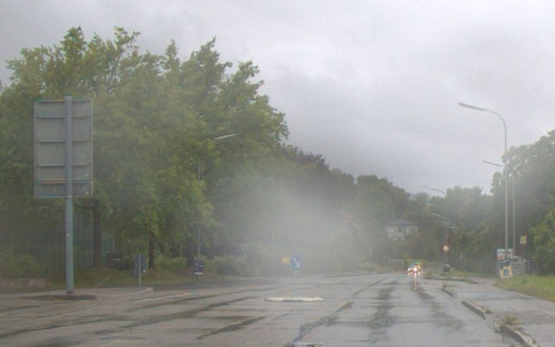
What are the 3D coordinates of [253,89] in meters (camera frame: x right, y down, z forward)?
(-1.61, -5.41, 78.90)

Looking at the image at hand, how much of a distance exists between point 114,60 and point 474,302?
101ft

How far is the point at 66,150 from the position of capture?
3846 cm

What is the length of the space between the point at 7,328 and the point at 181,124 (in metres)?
35.5

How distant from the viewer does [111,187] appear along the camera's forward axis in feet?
183

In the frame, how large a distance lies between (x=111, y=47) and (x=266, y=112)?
22590mm

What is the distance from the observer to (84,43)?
61.8 meters

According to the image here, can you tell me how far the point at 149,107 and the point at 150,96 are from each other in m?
2.51

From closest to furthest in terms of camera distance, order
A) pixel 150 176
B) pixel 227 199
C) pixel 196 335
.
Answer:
pixel 196 335 → pixel 150 176 → pixel 227 199

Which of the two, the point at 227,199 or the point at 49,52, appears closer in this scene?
the point at 49,52

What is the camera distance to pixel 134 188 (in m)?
55.6

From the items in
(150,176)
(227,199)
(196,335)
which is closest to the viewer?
(196,335)

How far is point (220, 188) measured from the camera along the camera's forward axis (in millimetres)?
79776

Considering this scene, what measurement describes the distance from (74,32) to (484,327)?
115 feet

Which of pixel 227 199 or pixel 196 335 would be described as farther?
pixel 227 199

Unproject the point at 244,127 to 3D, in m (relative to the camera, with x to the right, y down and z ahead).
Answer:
(-2.16, -2.97, 79.22)

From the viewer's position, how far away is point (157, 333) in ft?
72.9

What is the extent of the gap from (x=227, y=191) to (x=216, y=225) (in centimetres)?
1006

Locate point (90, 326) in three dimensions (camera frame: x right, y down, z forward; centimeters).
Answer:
(-385, 304, 2420)

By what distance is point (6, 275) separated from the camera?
51595mm

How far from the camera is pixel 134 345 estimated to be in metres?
19.2

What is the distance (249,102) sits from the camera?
3107 inches
